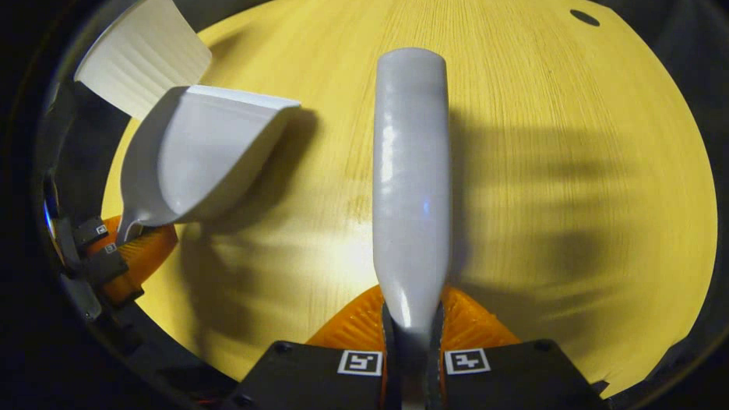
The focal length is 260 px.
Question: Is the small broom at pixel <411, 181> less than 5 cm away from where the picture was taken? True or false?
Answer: false

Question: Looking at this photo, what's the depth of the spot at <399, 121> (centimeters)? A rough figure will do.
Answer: Roughly 10 cm from the viewpoint.

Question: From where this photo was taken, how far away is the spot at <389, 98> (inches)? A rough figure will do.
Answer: The camera is 4 in from the spot at <389, 98>.

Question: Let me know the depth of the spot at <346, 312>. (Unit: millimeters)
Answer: The camera is 106 mm from the spot at <346, 312>.

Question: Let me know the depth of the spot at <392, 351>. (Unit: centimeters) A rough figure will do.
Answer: It's about 8 cm away.

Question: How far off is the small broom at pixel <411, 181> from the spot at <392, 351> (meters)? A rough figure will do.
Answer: The distance is about 0.08 m.

